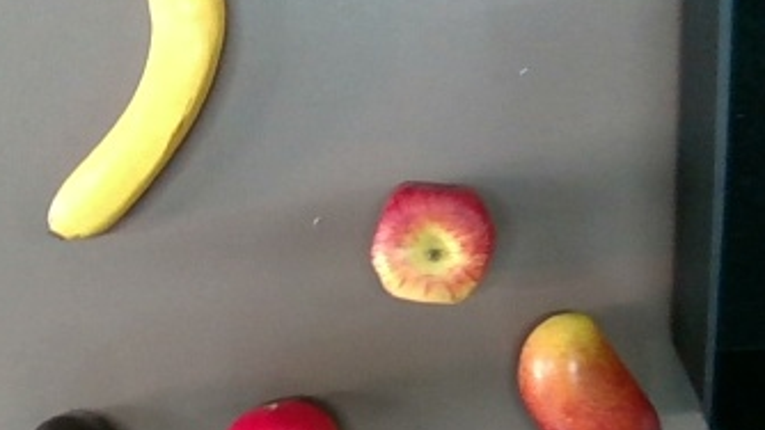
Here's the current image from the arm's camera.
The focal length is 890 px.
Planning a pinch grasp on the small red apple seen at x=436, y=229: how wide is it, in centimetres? 6.1
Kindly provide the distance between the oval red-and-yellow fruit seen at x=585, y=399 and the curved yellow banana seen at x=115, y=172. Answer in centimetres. 28.6
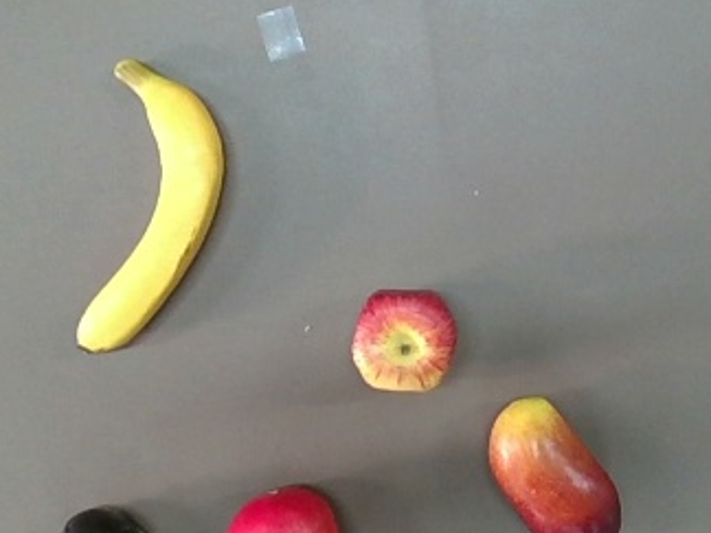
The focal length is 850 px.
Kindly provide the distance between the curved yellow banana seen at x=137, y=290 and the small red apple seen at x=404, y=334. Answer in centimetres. 17.3
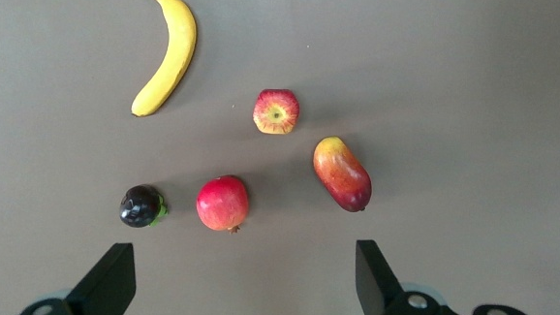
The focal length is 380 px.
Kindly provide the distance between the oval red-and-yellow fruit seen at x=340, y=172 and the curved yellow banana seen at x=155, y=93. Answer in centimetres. 28.9
